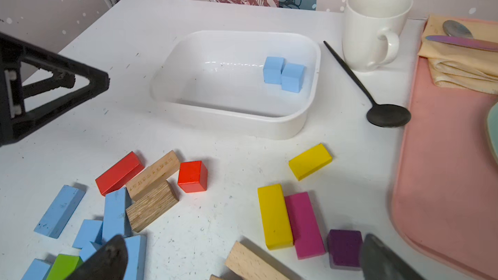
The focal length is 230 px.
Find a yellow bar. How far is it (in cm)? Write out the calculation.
Position in the image: (270, 194)
Edge pixels: (262, 219), (287, 214)
Size in pixels = sqrt((287 - 262)**2 + (219 - 214)**2) = 25 px
True size ~ 2.7 cm
Distance from the camera = focal length * true size / size in pixels = 230 * 2.7 / 25 = 24.8 cm
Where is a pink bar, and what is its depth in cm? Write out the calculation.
Position in the image: (309, 244)
Edge pixels: (291, 228), (316, 222)
Size in pixels = sqrt((316 - 291)**2 + (228 - 222)**2) = 26 px
True size ~ 2.8 cm
Distance from the camera = focal length * true size / size in pixels = 230 * 2.8 / 26 = 24.8 cm
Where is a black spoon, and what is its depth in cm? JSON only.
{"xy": [385, 114], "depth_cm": 31.2}
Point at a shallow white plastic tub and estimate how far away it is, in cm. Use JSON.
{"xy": [209, 90], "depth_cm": 41.6}
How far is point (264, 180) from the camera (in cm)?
30.7
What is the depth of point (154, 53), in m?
0.513
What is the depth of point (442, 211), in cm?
25.0
